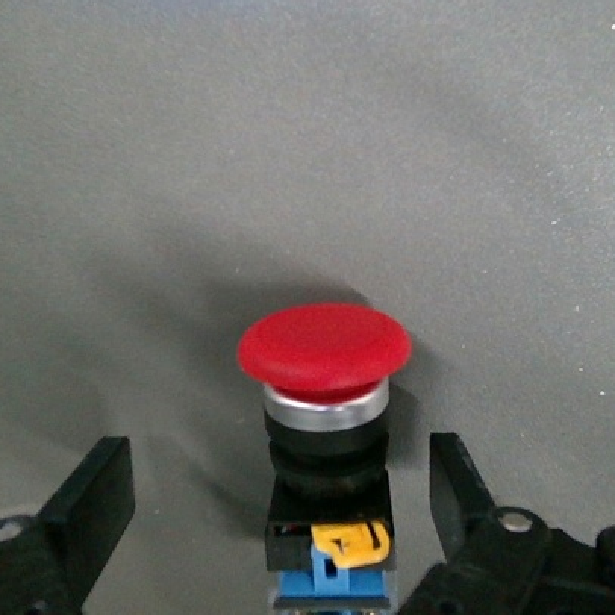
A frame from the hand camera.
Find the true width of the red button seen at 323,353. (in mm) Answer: The real-world width of the red button seen at 323,353 is close to 38 mm.
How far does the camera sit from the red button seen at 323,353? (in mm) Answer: The red button seen at 323,353 sits 125 mm from the camera.
